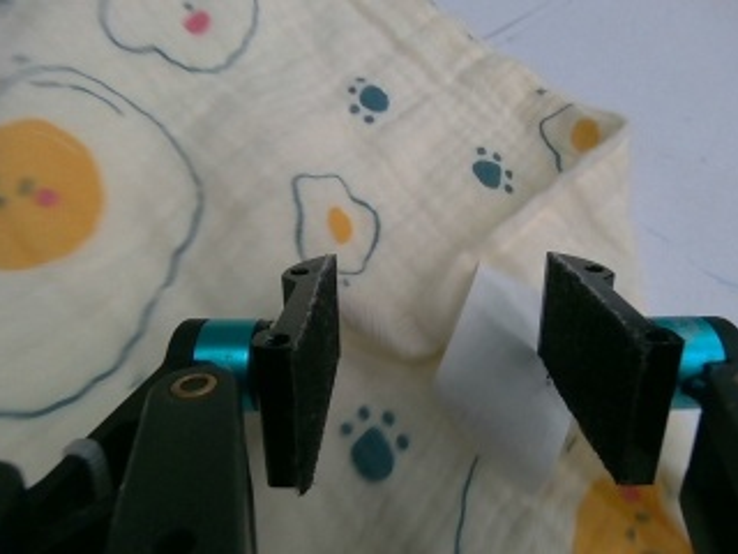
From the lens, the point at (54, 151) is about 13.2 cm away.
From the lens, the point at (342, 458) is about 10.9 cm away.
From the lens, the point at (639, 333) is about 6.8 cm away.
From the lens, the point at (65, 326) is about 11.3 cm away.
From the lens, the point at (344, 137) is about 14.9 cm away.
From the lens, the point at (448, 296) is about 12.8 cm away.
